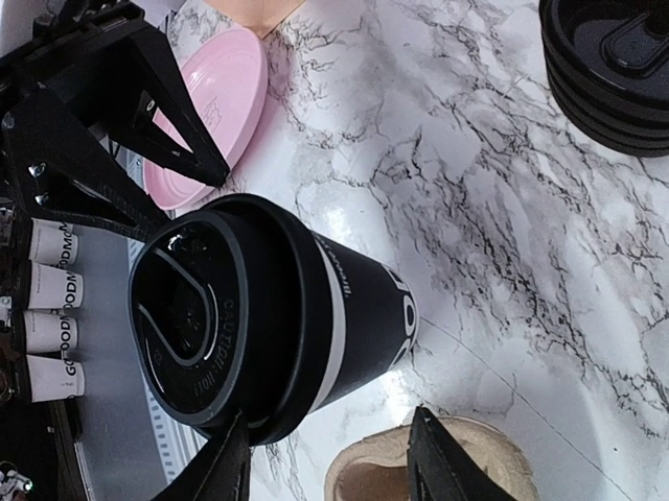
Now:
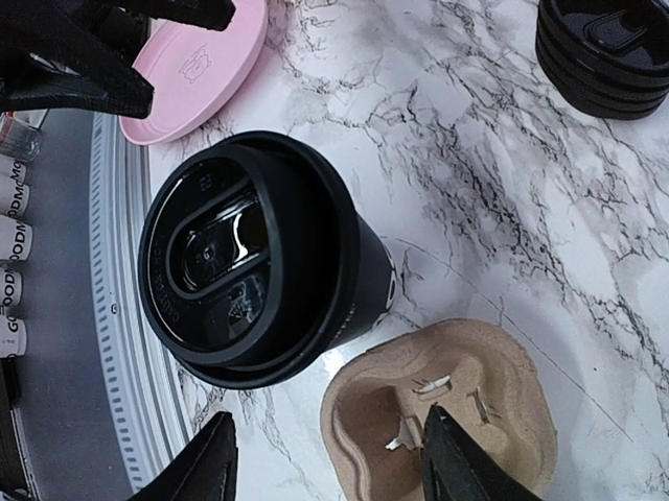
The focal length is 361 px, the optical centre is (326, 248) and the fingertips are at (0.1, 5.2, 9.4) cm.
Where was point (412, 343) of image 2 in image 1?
[403, 438]
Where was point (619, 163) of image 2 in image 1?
[654, 207]
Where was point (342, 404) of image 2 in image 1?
[343, 483]
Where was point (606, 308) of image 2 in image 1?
[632, 383]
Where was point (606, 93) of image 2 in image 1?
[631, 131]
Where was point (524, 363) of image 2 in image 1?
[517, 466]
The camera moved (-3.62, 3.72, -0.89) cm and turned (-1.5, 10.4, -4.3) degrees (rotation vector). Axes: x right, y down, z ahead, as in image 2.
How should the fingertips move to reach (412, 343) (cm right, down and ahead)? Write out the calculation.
In image 1: (403, 438)
Lens distortion: large, but it mostly cancels out here
Without the rotation = (403, 438) rotated by (1.5, -10.4, 4.3) degrees = (322, 425)
Disparity in x = 322 − 412 = -90 px
Pixels from centre = 322 − 326 = -4 px
Depth = (focal length × move right − pixels from centre × move ahead) ÷ disparity = (361 × (-3.62) − (-4) × (-0.89)) ÷ (-90) = (-1306.82 − 3.56) ÷ (-90) = -1310.38 ÷ (-90) = 14.6 cm
Right of the camera ≈ 3.6 cm
Down from the camera ≈ 4.1 cm
From the fingertips = (right, down, depth) − fingertips = (3.6, 4.1, 14.6) − (0.1, 5.2, 9.4) = (3.5, -1.1, 5.2) cm
Is that point where the fingertips would close? no
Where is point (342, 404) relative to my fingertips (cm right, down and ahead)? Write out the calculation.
In image 1: (343, 483)
Lens distortion: large, but it mostly cancels out here
Without the rotation = (343, 483) rotated by (1.5, -10.4, 4.3) degrees = (260, 471)
Disparity in x = 260 − 342 = -82 px
Pixels from centre = 260 − 326 = -66 px
Depth = (focal length × move right − pixels from centre × move ahead) ÷ disparity = (361 × (-3.62) − (-66) × (-0.89)) ÷ (-82) = (-1306.82 − 58.74) ÷ (-82) = -1365.56 ÷ (-82) = 16.7 cm
Right of the camera ≈ 0.8 cm
Down from the camera ≈ 7.7 cm
From the fingertips = (right, down, depth) − fingertips = (0.8, 7.7, 16.7) − (0.1, 5.2, 9.4) = (0.7, 2.5, 7.3) cm
Is that point where the fingertips would close? no
